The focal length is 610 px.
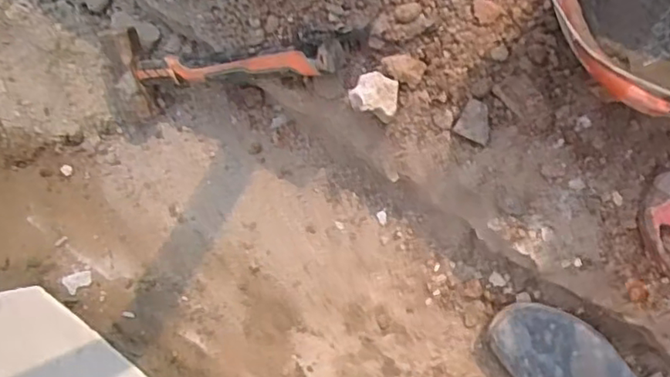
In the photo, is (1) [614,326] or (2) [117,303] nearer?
(1) [614,326]

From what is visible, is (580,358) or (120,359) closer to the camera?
(580,358)

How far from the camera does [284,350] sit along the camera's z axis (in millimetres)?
763

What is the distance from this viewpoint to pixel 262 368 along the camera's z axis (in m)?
0.771

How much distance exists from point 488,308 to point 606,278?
146mm

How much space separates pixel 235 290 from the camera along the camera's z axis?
2.535ft

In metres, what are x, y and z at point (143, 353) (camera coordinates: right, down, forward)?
(-0.236, 0.203, 0.747)

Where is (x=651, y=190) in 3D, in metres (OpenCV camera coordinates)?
(0.312, 0.002, 0.598)

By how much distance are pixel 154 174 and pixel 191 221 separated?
7.5 centimetres

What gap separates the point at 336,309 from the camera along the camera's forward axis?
76.3cm

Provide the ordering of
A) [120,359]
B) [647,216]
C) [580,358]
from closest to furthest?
[647,216], [580,358], [120,359]

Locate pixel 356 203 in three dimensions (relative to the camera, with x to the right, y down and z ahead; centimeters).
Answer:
(2.7, 1.8, 74.1)

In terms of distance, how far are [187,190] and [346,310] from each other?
0.826 ft

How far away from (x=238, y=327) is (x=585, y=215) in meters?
0.434

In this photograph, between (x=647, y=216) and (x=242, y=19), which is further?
(x=242, y=19)

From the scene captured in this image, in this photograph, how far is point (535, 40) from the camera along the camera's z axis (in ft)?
2.021

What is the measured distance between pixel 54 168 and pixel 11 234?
0.103 meters

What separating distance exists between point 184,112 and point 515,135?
397 millimetres

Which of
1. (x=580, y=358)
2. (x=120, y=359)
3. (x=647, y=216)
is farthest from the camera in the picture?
(x=120, y=359)

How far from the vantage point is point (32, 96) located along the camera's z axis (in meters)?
0.761

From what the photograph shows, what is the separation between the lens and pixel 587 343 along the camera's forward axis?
2.157ft

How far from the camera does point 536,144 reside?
2.060ft

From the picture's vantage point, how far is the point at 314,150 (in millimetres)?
733
